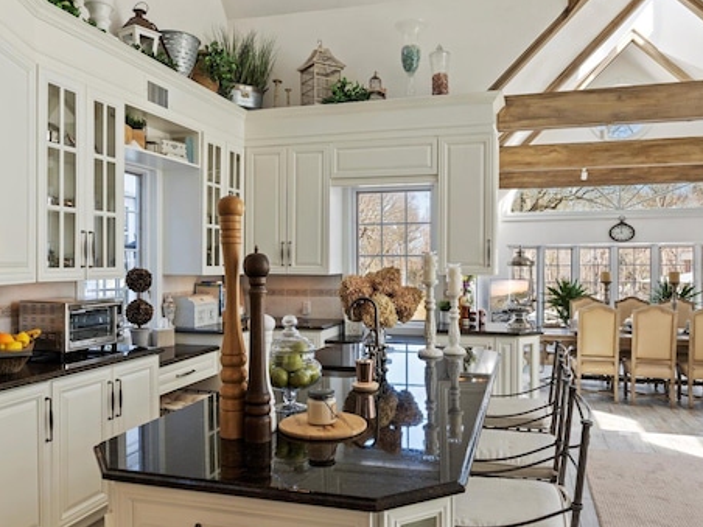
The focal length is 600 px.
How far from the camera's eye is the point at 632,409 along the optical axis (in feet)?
20.7

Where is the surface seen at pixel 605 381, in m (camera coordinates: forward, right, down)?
(7.70, 3.24, 1.51)

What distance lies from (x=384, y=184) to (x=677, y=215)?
699cm

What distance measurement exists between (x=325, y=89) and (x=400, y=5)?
3.35 feet

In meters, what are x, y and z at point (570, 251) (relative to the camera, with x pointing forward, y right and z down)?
(10.45, 3.77, -0.21)

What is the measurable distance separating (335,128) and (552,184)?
518cm

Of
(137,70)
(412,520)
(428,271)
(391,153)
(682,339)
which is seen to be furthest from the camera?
(682,339)

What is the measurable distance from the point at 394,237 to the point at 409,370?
2955 mm

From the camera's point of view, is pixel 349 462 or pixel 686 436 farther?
pixel 686 436

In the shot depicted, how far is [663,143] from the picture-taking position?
7.52 meters

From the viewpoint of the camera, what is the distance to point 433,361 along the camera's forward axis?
2.97m

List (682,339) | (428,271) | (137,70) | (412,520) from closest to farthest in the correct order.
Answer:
(412,520) → (428,271) → (137,70) → (682,339)

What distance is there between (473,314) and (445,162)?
1.32 metres

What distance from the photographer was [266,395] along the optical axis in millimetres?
1601

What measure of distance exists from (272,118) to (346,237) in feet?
4.04

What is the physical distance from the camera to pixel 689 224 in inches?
388

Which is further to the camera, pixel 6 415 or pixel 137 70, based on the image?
pixel 137 70

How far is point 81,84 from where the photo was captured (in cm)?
327

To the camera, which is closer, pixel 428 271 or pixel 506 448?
pixel 506 448

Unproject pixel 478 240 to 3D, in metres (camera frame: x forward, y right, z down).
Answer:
(4.82, 1.01, -0.18)

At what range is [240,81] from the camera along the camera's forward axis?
5.17m

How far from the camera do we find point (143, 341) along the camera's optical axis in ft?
12.0

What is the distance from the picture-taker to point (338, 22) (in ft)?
17.9
